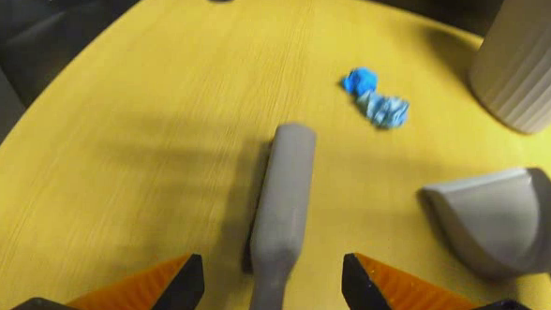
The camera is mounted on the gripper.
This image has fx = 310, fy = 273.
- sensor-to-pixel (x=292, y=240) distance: 185 millimetres
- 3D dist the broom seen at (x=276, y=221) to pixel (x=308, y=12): 422 millimetres
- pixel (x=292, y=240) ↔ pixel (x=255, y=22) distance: 373 millimetres
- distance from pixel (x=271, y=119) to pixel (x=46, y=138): 250 millimetres
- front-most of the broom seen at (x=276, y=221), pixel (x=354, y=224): the broom seen at (x=276, y=221)
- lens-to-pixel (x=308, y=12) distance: 455 millimetres
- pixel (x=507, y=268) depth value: 208 millimetres
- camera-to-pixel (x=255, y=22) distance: 416 millimetres
